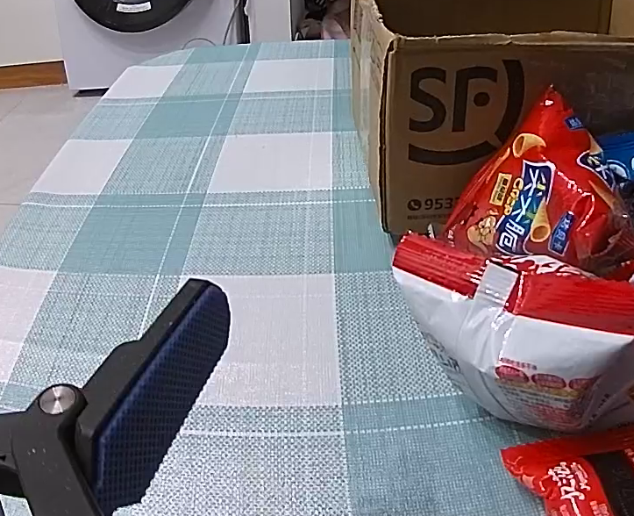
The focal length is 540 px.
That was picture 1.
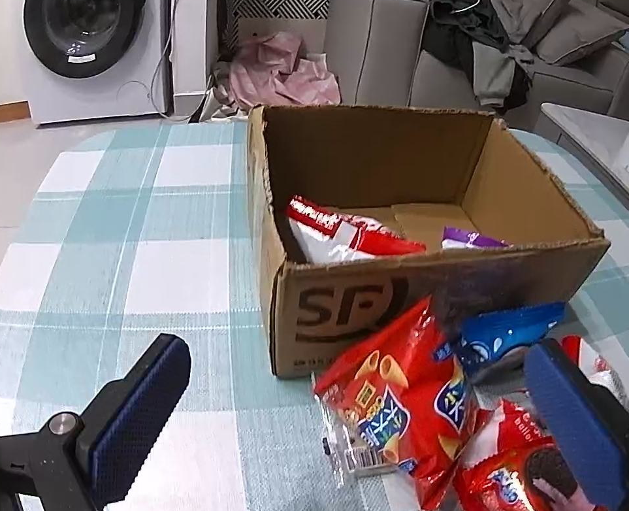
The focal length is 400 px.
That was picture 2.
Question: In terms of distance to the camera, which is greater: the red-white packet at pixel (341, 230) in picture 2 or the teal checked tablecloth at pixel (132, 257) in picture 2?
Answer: the teal checked tablecloth

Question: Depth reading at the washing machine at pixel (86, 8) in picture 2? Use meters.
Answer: 1.450 m

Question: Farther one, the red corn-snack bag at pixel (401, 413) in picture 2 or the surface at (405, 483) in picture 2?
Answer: the surface at (405, 483) in picture 2

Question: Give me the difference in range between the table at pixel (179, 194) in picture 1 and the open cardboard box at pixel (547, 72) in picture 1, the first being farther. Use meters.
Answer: 0.140 m

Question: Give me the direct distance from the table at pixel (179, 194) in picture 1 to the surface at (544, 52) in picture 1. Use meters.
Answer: 0.283 m

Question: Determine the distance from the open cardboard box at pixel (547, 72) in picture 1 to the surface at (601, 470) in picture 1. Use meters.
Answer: 0.214 m

